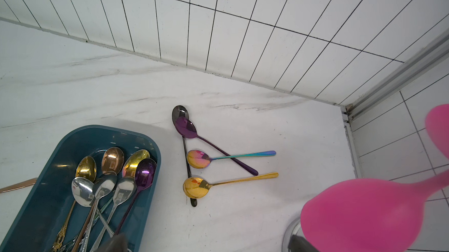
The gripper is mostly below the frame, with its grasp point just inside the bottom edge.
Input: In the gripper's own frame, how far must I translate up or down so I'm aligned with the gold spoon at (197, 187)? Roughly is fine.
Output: down by 115 mm
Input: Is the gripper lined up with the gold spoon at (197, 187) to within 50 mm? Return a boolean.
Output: false
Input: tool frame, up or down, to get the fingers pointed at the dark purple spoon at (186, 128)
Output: down
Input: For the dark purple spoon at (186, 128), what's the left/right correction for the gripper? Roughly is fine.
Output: left by 49 mm
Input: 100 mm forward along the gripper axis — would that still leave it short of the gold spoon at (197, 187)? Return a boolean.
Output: true
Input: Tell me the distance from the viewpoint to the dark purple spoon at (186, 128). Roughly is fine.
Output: about 374 mm
